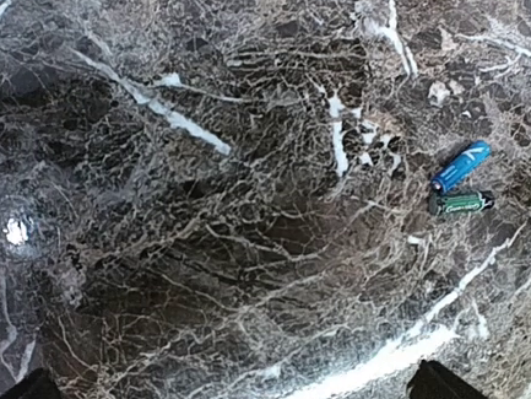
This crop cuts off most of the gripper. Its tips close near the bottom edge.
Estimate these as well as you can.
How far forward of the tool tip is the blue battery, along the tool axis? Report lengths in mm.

122 mm

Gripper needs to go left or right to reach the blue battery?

right

